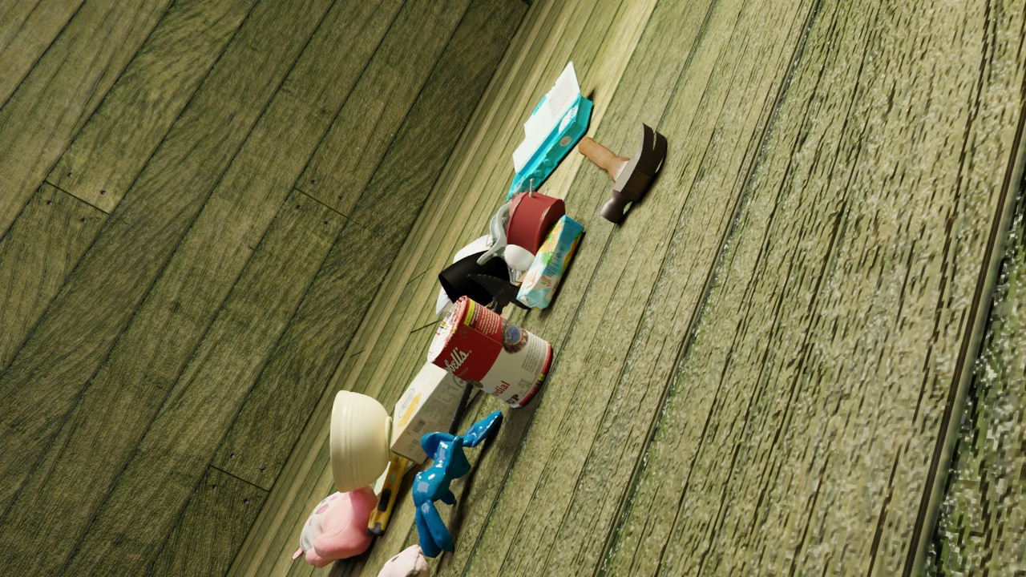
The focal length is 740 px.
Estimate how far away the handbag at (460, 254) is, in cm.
131.6
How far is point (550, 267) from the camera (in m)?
0.932
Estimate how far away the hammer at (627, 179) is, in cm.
97.6
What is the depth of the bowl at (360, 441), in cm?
109.9
